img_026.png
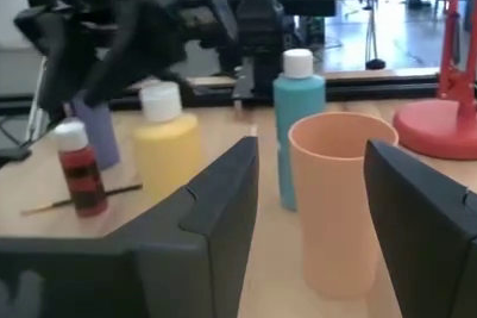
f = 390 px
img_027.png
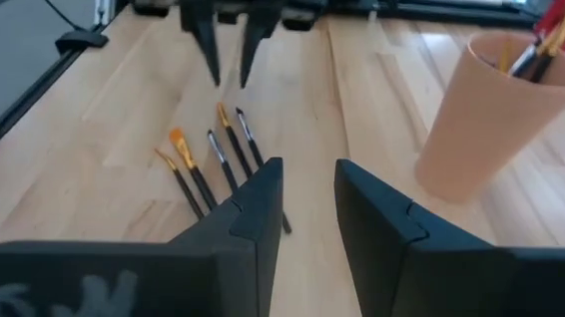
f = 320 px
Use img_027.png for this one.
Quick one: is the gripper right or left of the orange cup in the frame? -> Left
